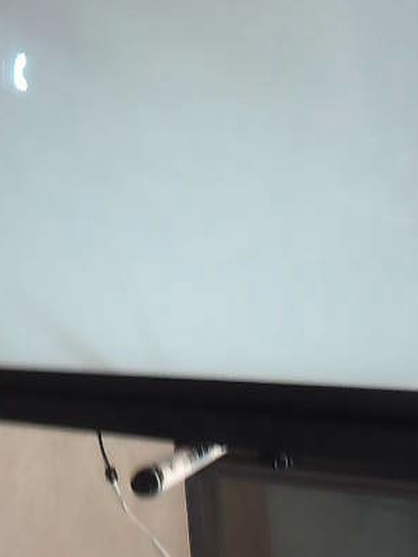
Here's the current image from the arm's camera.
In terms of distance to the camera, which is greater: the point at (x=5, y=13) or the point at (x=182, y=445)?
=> The point at (x=5, y=13).
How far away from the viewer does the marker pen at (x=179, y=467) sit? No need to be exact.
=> 13 inches.
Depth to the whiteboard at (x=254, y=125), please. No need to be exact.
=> 14 inches.
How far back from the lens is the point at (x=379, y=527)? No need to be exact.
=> 69 inches.
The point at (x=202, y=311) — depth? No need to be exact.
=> 14 inches.
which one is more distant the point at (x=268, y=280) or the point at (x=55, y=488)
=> The point at (x=55, y=488).
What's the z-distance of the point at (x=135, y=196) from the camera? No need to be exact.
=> 15 inches.
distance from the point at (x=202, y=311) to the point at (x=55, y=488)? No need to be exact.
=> 51 inches.
